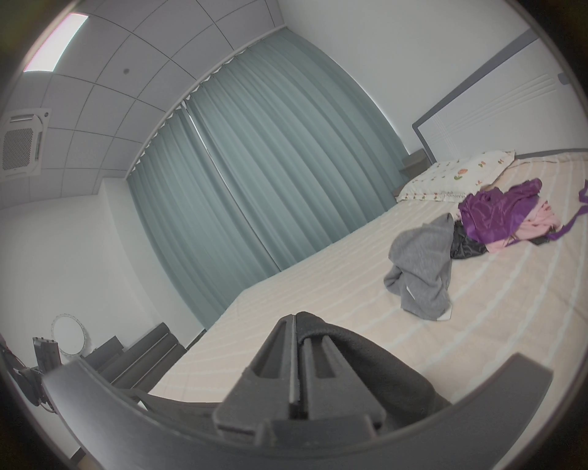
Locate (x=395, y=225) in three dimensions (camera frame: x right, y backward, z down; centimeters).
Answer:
(51.8, -72.3, -5.1)

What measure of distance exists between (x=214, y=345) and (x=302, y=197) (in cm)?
128.0

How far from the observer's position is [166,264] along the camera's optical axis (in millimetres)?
1907

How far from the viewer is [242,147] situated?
143.5 centimetres

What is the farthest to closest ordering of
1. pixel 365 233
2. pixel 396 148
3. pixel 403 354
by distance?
pixel 396 148
pixel 365 233
pixel 403 354

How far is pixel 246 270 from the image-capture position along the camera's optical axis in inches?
65.62

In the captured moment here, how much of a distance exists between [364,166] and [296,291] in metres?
1.248

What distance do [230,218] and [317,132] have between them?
1.205 meters

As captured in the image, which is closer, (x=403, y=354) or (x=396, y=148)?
(x=403, y=354)

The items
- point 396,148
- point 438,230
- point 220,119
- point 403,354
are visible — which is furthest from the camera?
point 220,119

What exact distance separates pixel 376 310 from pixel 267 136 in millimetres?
1608

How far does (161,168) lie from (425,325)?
8.813 ft

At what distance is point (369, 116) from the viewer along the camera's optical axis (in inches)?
47.49

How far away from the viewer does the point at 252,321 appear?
2.193 ft

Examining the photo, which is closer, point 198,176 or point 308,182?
point 308,182

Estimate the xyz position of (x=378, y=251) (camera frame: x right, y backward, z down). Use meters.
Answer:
(0.349, -0.605, 0.066)

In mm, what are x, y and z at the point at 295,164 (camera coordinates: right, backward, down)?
(14, -1390, -653)

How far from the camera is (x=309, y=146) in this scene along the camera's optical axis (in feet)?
4.385

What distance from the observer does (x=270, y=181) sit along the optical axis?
1.455 meters

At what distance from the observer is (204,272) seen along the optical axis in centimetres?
178.7

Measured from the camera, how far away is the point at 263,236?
1567mm

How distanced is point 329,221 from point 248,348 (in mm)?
1200
